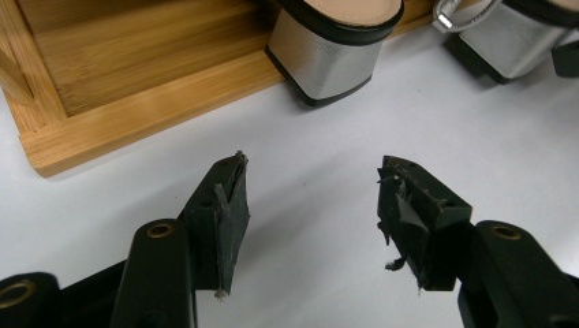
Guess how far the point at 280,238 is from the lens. The distance between the lens and the point at 280,238 is 14.6 centimetres.
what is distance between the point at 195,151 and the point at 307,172 The distance of the point at 195,151 from the point at 307,172 is about 6.1 centimetres.
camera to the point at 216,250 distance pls The z-distance from the camera to the point at 216,250 is 7.4 centimetres.
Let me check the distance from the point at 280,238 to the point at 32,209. The 3D distance between the point at 280,238 and the point at 32,209 comes to 11.2 centimetres.
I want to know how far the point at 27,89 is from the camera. The distance from the camera to the point at 27,89 is 13.9 centimetres.
